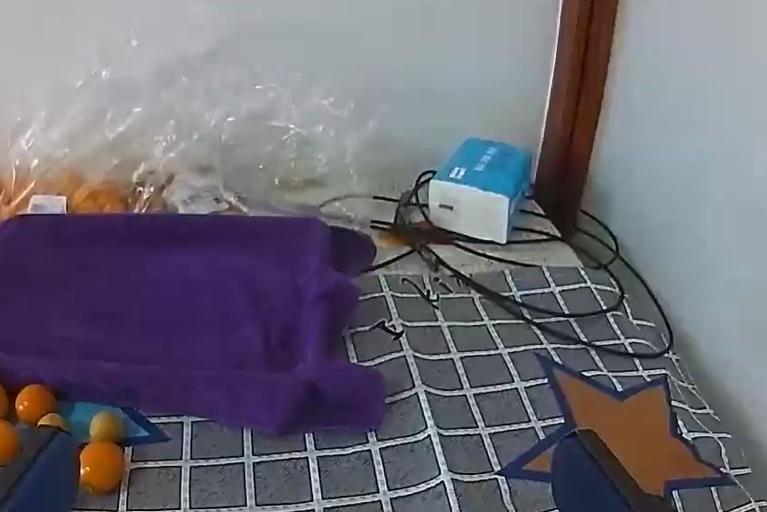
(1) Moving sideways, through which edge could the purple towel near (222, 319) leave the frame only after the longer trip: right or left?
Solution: right
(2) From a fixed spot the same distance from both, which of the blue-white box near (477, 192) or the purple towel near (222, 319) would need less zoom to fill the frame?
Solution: the purple towel
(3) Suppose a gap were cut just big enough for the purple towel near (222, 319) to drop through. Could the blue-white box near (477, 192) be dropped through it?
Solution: yes
